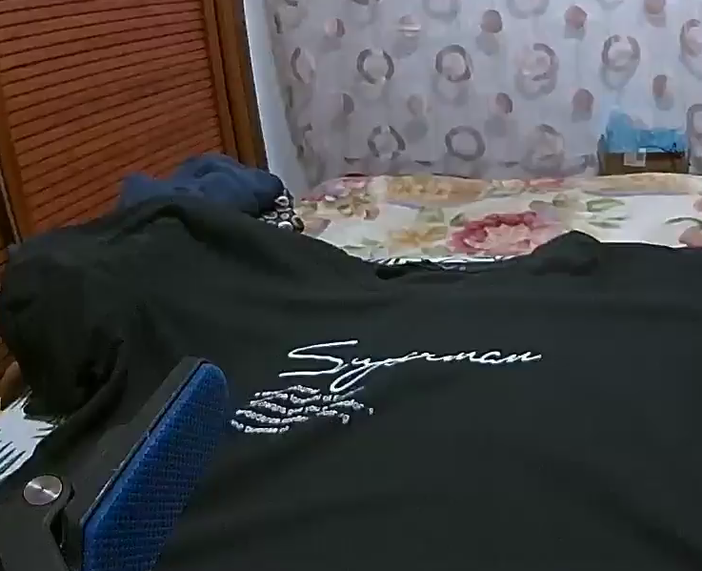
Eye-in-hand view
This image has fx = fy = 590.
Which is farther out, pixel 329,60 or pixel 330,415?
pixel 329,60

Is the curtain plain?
No, it has a pattern of circles.

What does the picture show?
A dark shirt with white lettering is spread out in front of a floral-covered surface, with a blue gripper pad at the lower left.

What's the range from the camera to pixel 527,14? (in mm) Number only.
1958

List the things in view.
Dark shirt, blue gripper pad, floral bedding, blue cloth, patterned curtain, brown slatted door

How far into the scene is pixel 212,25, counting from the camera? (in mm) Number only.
1435

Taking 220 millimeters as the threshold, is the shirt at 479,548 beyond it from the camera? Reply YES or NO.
YES.

